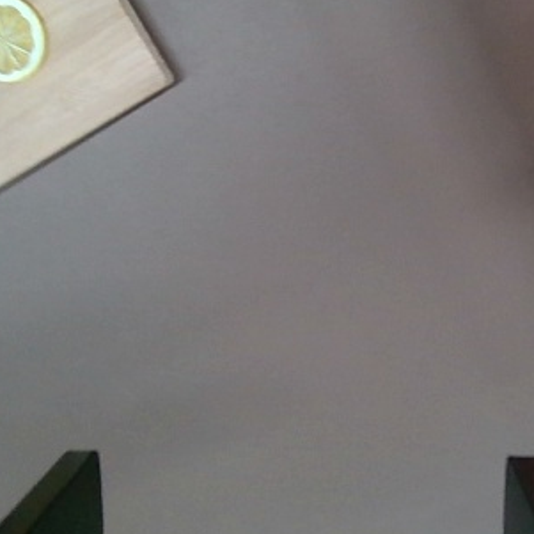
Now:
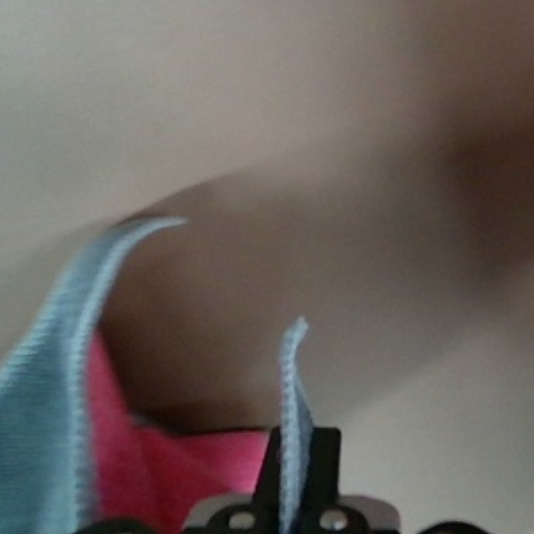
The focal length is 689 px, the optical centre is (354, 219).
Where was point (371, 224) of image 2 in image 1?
[471, 131]
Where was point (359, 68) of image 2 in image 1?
[454, 56]
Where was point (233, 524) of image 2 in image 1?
on the gripper
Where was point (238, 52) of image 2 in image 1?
[400, 57]
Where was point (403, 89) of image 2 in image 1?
[475, 63]
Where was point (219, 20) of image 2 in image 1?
[391, 44]
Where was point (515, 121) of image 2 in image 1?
[532, 71]
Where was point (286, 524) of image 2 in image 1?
on the gripper
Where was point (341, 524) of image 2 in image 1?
on the gripper
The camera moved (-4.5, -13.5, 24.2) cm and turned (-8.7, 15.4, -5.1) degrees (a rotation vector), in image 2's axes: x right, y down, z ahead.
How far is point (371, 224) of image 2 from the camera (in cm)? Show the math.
In image 1: (471, 131)
Lens distortion: small
Without the rotation = (471, 131) rotated by (8.7, -15.4, 5.1) degrees = (297, 26)
Shift in y = 26 - 224 = -198 px
Pixels from centre = 26 - 219 = -193 px
Depth = (focal length · move down - pixels from centre · move ahead) / shift = (689 · (-13.5) - (-193) · 24.2) / (-198) = (-9301.5 - (-4670.6)) / (-198) = -4630.9 / (-198) = 23.4 cm
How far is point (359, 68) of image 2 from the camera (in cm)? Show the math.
In image 1: (454, 56)
Lens distortion: small
Without the rotation = (454, 56) rotated by (8.7, -15.4, 5.1) degrees = (287, -57)
Shift in y = -57 - 68 = -125 px
Pixels from centre = -57 - 219 = -276 px
Depth = (focal length · move down - pixels from centre · move ahead) / shift = (689 · (-13.5) - (-276) · 24.2) / (-125) = (-9301.5 - (-6679.2)) / (-125) = -2622.3 / (-125) = 21.0 cm
